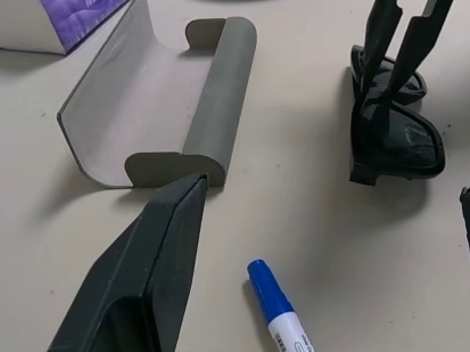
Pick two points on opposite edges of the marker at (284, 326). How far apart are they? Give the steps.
Real size ~ 1.3 cm
Endpoints: (271, 333), (297, 320)
Size in the image = sqrt((297 - 271)**2 + (333 - 320)**2) = 29 px
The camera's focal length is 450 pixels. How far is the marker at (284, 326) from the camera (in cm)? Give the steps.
Distance = focal length * real size / size in the image = 450 * 1.3 / 29 = 20.2 cm
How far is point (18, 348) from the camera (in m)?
0.212
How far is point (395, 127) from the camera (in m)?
0.270
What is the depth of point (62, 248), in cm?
24.9
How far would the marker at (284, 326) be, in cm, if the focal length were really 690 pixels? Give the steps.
Distance = focal length * real size / size in the image = 690 * 1.3 / 29 = 30.9 cm
